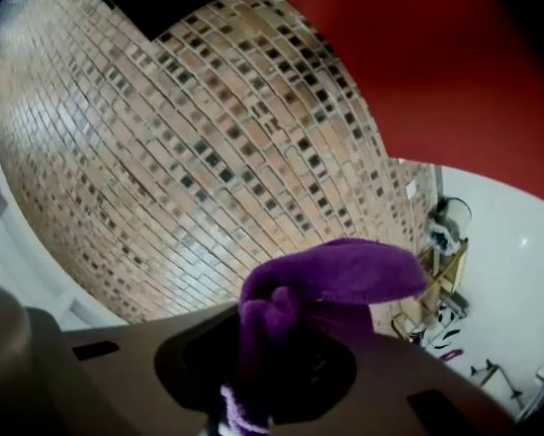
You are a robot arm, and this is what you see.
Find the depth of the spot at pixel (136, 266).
The camera is 58.0 centimetres from the spot at pixel (136, 266).
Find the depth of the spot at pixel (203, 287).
The camera is 70.0 centimetres from the spot at pixel (203, 287).
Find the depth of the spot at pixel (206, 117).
The camera is 45.0 centimetres from the spot at pixel (206, 117).
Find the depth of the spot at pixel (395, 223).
The camera is 80.8 centimetres from the spot at pixel (395, 223).
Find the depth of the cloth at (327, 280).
The camera is 10.9 centimetres from the cloth at (327, 280).
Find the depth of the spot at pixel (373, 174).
The camera is 65.7 centimetres from the spot at pixel (373, 174).
